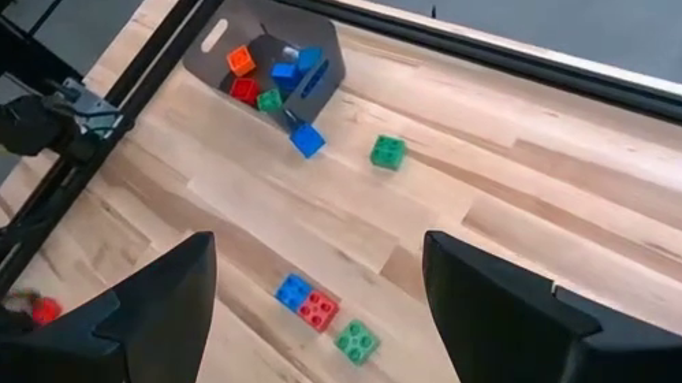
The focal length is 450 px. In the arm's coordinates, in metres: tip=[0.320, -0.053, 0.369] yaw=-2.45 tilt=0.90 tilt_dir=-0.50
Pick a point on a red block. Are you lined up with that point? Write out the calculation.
Red block: pixel (320, 308)
Going straight down, the gripper lands at: (460, 353)
Gap right in the image ≈ -0.133 m
Gap up in the image ≈ 0.048 m
Image right, in the arm's axes = (cos(yaw), sin(yaw)) = (cos(-2.45), sin(-2.45)) = (-0.770, -0.638)
Image up, in the arm's axes = (-sin(yaw), cos(yaw)) = (0.638, -0.770)
Move = gap right × image right + gap up × image up = -0.133 × (-0.770, -0.638) + 0.048 × (0.638, -0.770) = (0.133, 0.048) m
Goal = tip + move = (0.320, -0.053) + (0.133, 0.048) = (0.453, -0.005) m
Distance to move = √(0.133² + 0.048²) = 0.141 m
Lined up (within 0.02 m)? 0.141 ≥ 0.02, so no
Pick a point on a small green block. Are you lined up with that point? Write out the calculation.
Small green block: pixel (357, 341)
Going straight down, the gripper lands at: (460, 353)
Gap right in the image ≈ -0.094 m
Gap up in the image ≈ 0.013 m
Image right, in the arm's axes = (cos(yaw), sin(yaw)) = (cos(-2.45), sin(-2.45)) = (-0.770, -0.638)
Image up, in the arm's axes = (-sin(yaw), cos(yaw)) = (0.638, -0.770)
Move = gap right × image right + gap up × image up = -0.094 × (-0.770, -0.638) + 0.013 × (0.638, -0.770) = (0.081, 0.050) m
Goal = tip + move = (0.320, -0.053) + (0.081, 0.050) = (0.401, -0.003) m
Distance to move = √(0.081² + 0.050²) = 0.095 m
Lined up (within 0.02 m)? 0.095 ≥ 0.02, so no
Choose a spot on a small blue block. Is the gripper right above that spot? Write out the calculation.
Small blue block: pixel (293, 293)
Going straight down, the gripper lands at: (460, 353)
Gap right in the image ≈ -0.162 m
Gap up in the image ≈ 0.065 m
Image right, in the arm's axes = (cos(yaw), sin(yaw)) = (cos(-2.45), sin(-2.45)) = (-0.770, -0.638)
Image up, in the arm's axes = (-sin(yaw), cos(yaw)) = (0.638, -0.770)
Move = gap right × image right + gap up × image up = -0.162 × (-0.770, -0.638) + 0.065 × (0.638, -0.770) = (0.166, 0.053) m
Goal = tip + move = (0.320, -0.053) + (0.166, 0.053) = (0.486, 0.000) m
Distance to move = √(0.166² + 0.053²) = 0.174 m
Lined up (within 0.02 m)? 0.174 ≥ 0.02, so no
